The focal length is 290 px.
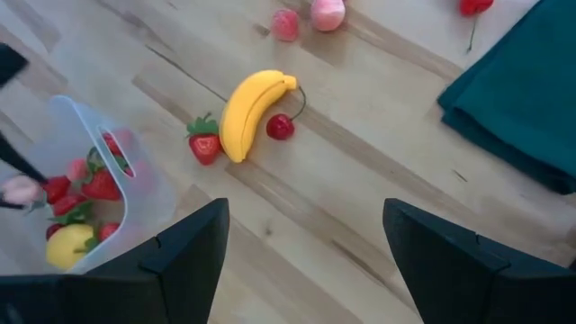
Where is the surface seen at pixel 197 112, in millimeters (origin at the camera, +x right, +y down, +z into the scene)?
(-96, -51, 311)

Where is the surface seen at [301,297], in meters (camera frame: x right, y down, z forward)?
(0.012, 0.124, 0.266)

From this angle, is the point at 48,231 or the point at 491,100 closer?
the point at 491,100

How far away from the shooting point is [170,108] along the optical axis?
12.55 inches

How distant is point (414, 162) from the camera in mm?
257

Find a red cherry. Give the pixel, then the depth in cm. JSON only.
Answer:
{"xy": [280, 127], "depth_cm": 26.9}

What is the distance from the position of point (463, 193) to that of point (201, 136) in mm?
238

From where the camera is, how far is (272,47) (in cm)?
30.0

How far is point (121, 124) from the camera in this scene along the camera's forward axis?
1.085 ft

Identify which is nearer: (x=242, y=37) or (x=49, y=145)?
(x=242, y=37)

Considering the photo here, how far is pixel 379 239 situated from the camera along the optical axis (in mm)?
256

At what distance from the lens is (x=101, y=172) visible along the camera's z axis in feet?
0.956

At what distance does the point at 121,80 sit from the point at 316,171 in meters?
0.250

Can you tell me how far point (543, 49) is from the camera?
0.771 feet

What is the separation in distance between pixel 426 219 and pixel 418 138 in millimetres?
190

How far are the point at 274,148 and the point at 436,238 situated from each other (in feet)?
0.719

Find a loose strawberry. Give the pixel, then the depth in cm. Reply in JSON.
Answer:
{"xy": [204, 145], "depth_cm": 27.5}

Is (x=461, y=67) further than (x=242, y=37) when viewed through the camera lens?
No

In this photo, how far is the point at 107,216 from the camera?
321mm
